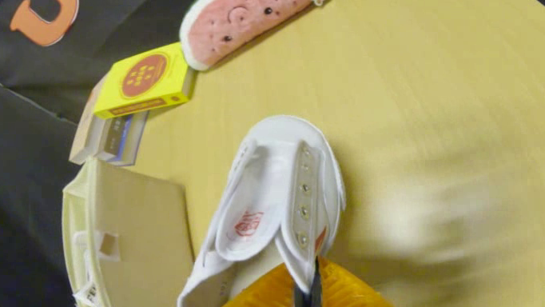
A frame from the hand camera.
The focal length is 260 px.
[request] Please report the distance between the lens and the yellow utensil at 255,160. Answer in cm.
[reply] not visible
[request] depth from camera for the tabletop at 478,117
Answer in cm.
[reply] 21.6
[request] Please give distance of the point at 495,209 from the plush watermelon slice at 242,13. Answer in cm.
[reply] 49.3
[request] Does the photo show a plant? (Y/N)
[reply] N
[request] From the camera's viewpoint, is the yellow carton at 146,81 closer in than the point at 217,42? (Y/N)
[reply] N
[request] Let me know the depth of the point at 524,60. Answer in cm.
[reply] 18.6
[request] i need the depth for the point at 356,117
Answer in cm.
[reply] 30.0
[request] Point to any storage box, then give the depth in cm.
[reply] 134,244, 28.5 centimetres
